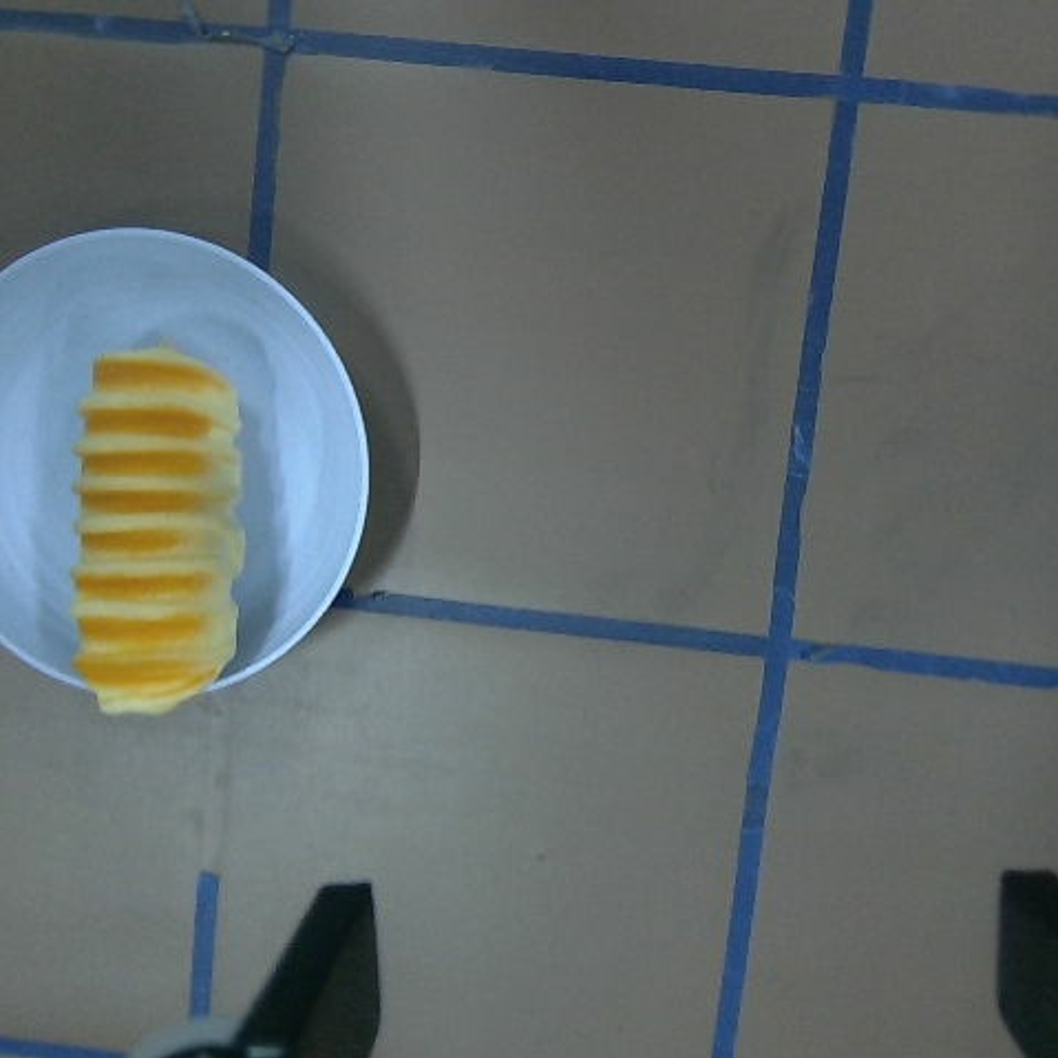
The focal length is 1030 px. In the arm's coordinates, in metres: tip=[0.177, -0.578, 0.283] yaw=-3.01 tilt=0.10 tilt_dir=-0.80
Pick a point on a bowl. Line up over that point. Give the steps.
Bowl: pixel (118, 288)
Spot straight below the gripper: (675, 641)
Error right in the image ~ -0.237 m
Error up in the image ~ 0.159 m
Image right, in the arm's axes = (cos(yaw), sin(yaw)) = (cos(-3.01), sin(-3.01)) = (-0.991, -0.131)
Image up, in the arm's axes = (-sin(yaw), cos(yaw)) = (0.131, -0.991)
Move = error right * image right + error up * image up = -0.237 * (-0.991, -0.131) + 0.159 * (0.131, -0.991) = (0.256, -0.127) m
Target = tip + move = (0.177, -0.578) + (0.256, -0.127) = (0.433, -0.705) m
Distance to move = sqrt(0.256**2 + (-0.127)**2) = 0.286 m
Lined up to begin with (within 0.02 m)? 0.286 >= 0.02, so no
